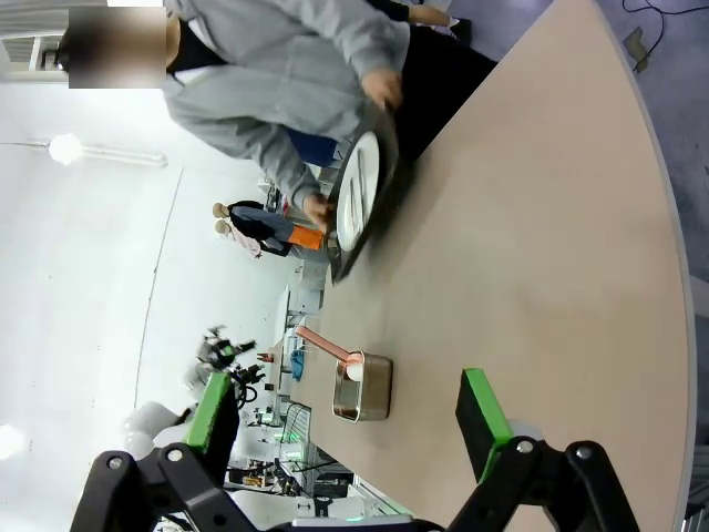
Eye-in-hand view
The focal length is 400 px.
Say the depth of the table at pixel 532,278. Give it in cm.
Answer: 37.6 cm.
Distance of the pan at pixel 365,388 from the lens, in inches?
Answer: 25.1 in.
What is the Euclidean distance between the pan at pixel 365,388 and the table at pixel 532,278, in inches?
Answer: 14.1 in.
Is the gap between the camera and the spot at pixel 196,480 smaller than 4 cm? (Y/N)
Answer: N.
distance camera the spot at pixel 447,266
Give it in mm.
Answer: 558 mm.
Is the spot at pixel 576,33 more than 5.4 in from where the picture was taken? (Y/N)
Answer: Y.
